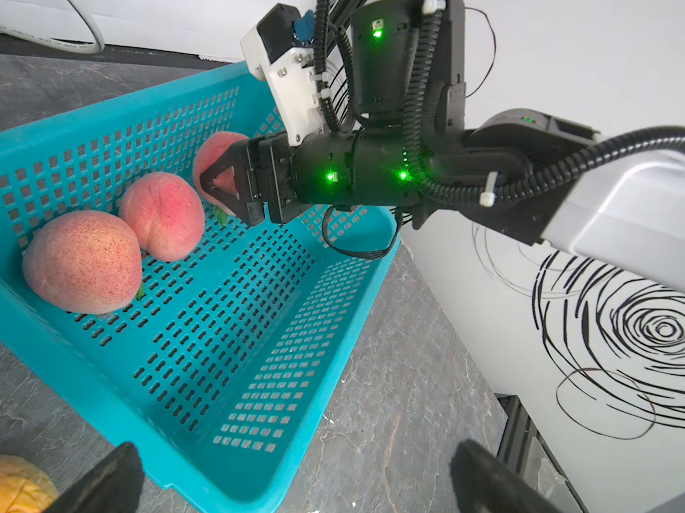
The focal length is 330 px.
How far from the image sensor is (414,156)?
22.6 cm

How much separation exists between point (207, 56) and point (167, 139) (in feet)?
1.003

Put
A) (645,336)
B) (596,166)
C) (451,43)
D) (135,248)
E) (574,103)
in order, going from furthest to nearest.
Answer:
(645,336)
(574,103)
(135,248)
(451,43)
(596,166)

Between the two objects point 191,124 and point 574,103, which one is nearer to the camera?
point 191,124

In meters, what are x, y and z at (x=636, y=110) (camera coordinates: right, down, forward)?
(0.364, -0.171, 0.480)

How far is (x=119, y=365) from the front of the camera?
24.2 cm

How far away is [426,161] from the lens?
8.91 inches

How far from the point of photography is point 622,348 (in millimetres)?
559

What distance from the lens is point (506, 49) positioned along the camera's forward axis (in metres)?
0.530

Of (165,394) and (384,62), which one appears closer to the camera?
(384,62)

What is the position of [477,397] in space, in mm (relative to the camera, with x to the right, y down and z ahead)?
(221, 223, 582)

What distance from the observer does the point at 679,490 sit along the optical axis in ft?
1.886

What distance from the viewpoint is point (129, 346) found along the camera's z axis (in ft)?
0.832

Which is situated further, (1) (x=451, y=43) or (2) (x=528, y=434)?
(2) (x=528, y=434)

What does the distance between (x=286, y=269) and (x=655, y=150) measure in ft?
1.060

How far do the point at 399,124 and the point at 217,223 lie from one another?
228 millimetres

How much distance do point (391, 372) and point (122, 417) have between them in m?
0.368

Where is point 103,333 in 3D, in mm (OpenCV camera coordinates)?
(-197, 60, 244)

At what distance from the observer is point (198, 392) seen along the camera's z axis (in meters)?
0.277

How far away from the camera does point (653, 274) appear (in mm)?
194

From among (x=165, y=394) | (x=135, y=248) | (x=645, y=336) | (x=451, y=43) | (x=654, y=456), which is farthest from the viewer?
(x=654, y=456)

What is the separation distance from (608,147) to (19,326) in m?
0.303

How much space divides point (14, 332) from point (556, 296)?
67.0 centimetres
